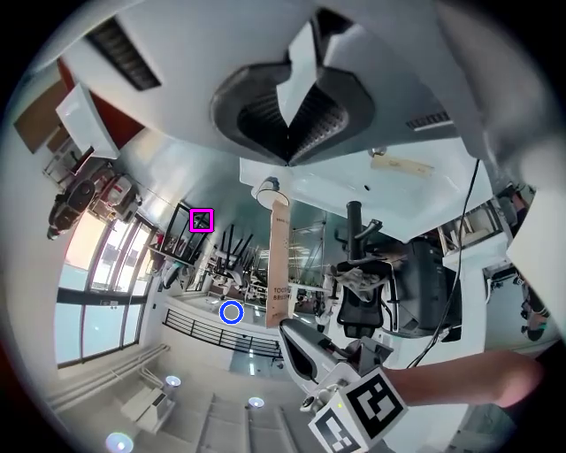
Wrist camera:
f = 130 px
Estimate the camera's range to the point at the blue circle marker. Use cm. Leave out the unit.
512.3
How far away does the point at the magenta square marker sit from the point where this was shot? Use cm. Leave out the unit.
164.0
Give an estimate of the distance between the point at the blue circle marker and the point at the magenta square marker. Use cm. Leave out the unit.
529.6
